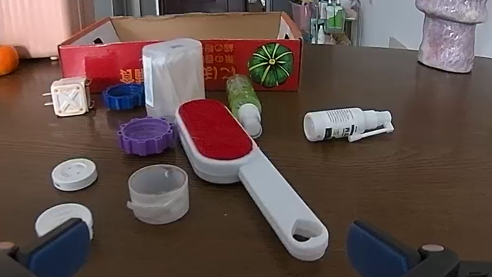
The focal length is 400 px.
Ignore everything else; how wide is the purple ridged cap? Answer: 0.051 m
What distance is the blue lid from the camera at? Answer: 0.445 m
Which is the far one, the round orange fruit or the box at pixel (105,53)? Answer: The round orange fruit
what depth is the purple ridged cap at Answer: 0.370 m
